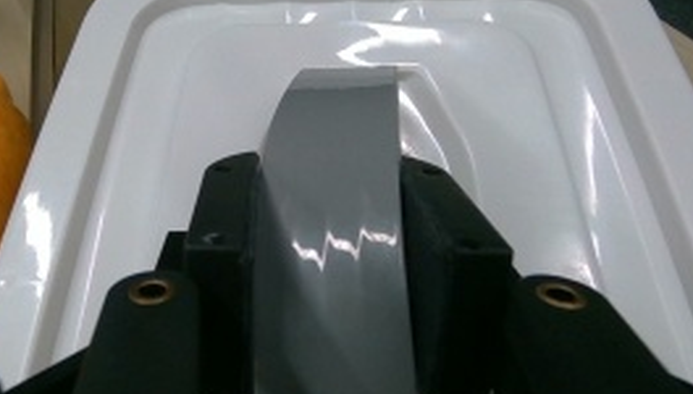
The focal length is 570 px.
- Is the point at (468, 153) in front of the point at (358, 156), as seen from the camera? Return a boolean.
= false
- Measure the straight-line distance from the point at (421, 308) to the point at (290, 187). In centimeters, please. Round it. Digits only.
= 3
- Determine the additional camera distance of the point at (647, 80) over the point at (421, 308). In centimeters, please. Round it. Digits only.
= 8
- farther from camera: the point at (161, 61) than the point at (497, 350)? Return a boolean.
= true
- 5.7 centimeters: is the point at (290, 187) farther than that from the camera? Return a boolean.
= true
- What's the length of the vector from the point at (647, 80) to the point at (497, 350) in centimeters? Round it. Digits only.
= 12
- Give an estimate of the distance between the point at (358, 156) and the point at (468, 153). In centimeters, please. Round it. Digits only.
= 8
